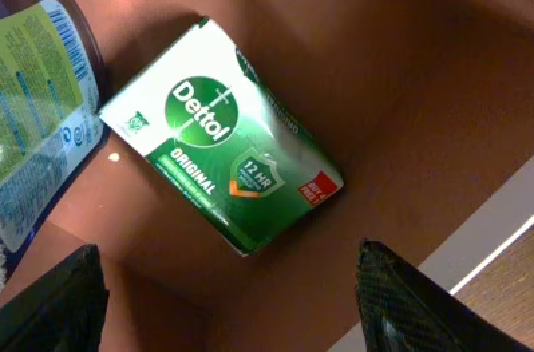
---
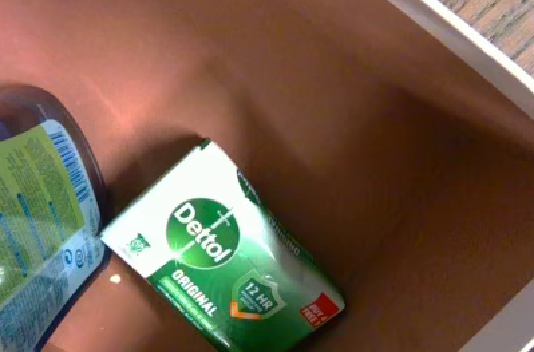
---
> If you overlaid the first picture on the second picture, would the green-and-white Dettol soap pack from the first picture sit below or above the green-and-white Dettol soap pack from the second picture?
Above.
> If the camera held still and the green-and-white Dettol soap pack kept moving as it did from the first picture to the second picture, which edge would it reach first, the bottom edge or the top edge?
The bottom edge.
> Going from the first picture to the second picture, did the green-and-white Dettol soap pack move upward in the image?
No.
